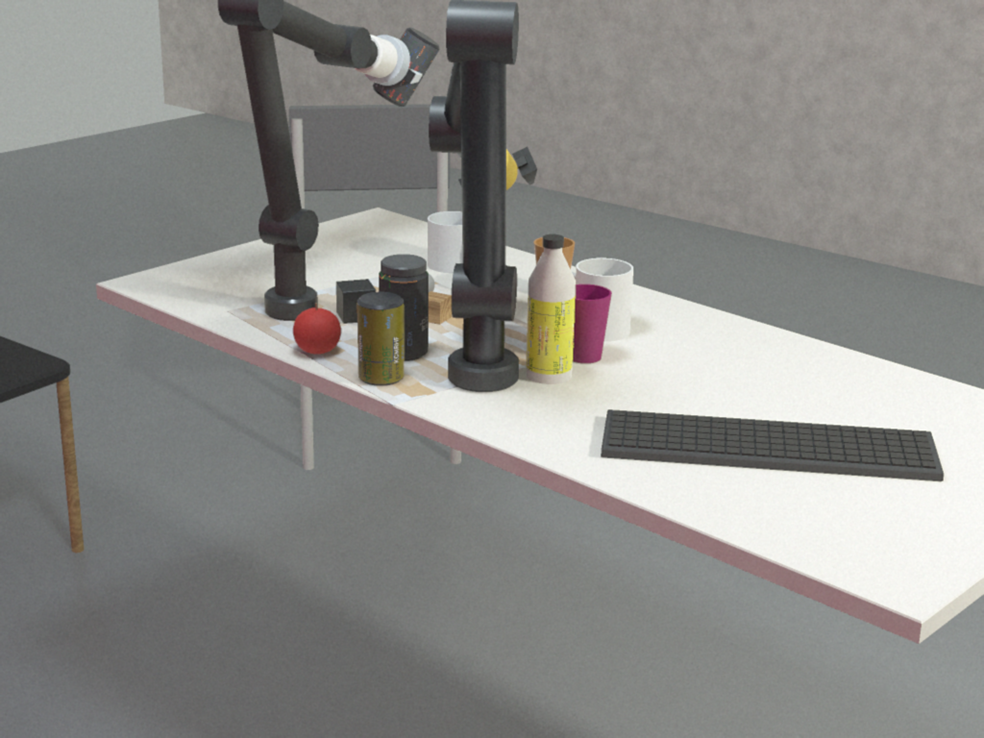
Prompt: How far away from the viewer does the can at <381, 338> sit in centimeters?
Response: 224 cm

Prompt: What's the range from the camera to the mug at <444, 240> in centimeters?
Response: 272 cm

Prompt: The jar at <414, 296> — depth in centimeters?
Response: 232 cm

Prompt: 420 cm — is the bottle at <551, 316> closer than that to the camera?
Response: yes

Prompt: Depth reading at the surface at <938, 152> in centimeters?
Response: 547 cm

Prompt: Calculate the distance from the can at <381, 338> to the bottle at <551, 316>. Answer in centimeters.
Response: 24 cm

